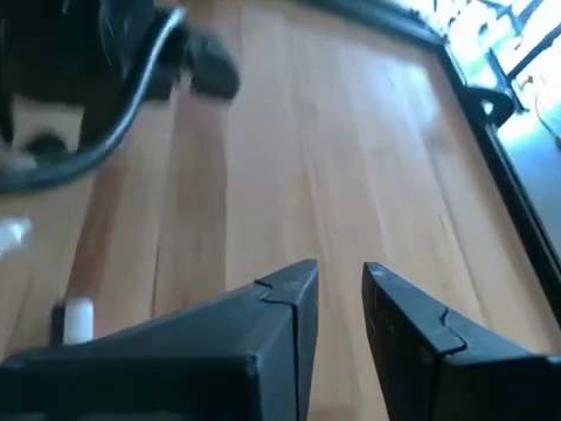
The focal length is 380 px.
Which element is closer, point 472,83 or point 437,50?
point 472,83

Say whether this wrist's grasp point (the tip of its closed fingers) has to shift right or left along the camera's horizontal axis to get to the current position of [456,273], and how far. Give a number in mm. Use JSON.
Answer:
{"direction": "right", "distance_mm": 141}

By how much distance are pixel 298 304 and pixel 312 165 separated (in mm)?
272

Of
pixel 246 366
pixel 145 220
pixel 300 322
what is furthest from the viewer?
pixel 145 220

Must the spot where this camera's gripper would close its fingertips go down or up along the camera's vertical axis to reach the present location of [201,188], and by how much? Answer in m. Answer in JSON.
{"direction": "up", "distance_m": 0.035}

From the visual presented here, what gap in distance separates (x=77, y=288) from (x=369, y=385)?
18.9cm

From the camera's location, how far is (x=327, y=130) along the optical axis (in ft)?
1.223

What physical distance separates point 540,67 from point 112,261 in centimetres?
386.0

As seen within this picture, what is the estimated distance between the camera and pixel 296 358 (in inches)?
2.53

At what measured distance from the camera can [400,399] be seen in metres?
0.074

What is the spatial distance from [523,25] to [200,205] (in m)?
3.674

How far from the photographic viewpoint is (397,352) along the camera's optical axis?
74 mm

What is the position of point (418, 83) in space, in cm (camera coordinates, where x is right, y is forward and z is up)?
(18.6, 49.5, 17.0)

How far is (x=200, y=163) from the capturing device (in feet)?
0.971

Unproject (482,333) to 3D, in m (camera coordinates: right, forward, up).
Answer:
(0.035, 0.062, -0.021)

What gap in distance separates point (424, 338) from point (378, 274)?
32 millimetres

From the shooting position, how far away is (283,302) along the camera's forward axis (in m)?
0.076

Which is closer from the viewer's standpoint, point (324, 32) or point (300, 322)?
point (300, 322)

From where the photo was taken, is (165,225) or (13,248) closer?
(13,248)

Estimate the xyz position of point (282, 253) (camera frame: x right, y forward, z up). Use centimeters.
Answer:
(0.2, 27.9, -3.1)

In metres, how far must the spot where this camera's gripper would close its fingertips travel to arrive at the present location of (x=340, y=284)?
0.179

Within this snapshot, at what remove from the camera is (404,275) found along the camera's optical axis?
309 mm

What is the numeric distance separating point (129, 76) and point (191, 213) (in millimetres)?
130

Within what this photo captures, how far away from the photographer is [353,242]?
1.011ft

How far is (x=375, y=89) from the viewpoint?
0.447m

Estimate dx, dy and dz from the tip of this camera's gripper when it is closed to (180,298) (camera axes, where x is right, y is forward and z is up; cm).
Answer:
(-7.9, 12.8, -3.5)

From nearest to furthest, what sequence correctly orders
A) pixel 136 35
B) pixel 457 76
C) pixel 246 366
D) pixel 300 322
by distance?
pixel 246 366
pixel 300 322
pixel 136 35
pixel 457 76
